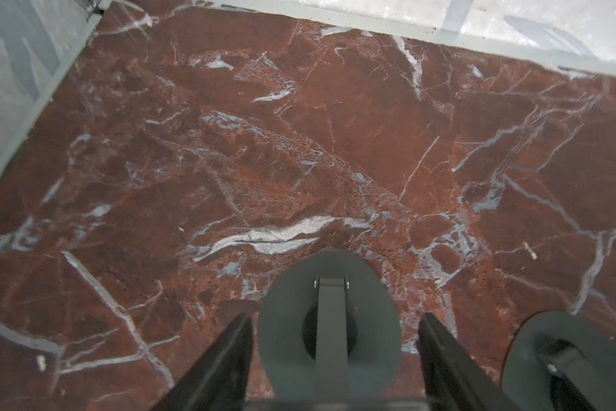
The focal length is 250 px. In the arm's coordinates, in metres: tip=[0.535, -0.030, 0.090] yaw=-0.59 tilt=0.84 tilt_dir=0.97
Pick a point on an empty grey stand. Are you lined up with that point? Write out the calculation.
Empty grey stand: pixel (288, 322)
Going straight down, the gripper lands at: (334, 310)
Offset right in the picture ≈ -0.029 m
Offset up in the picture ≈ -0.006 m
Picture right, in the arm's axes = (cos(yaw), sin(yaw)) = (cos(-0.59), sin(-0.59)) = (0.831, -0.556)
Picture up, in the arm's axes = (-sin(yaw), cos(yaw)) = (0.556, 0.831)
Move = offset right × picture right + offset up × picture up = -0.029 × (0.831, -0.556) + (-0.006) × (0.556, 0.831) = (-0.027, 0.011) m
Target = tip + move = (0.535, -0.030) + (-0.027, 0.011) = (0.508, -0.019) m
Length of the move = √((-0.027)² + 0.011²) = 0.029 m
Lined up (within 0.02 m)? 0.029 ≥ 0.02, so no
